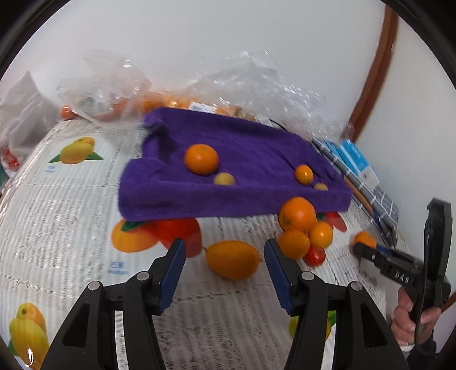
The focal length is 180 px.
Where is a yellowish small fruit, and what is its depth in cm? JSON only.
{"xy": [224, 179], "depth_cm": 18.9}
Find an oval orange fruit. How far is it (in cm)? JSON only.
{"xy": [232, 259], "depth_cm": 12.5}
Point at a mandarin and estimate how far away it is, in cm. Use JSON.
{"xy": [201, 158], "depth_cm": 19.7}
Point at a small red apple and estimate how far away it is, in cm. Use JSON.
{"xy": [315, 255], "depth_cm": 15.9}
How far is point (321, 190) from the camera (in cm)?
21.8
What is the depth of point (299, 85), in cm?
44.3
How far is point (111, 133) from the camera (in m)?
0.229
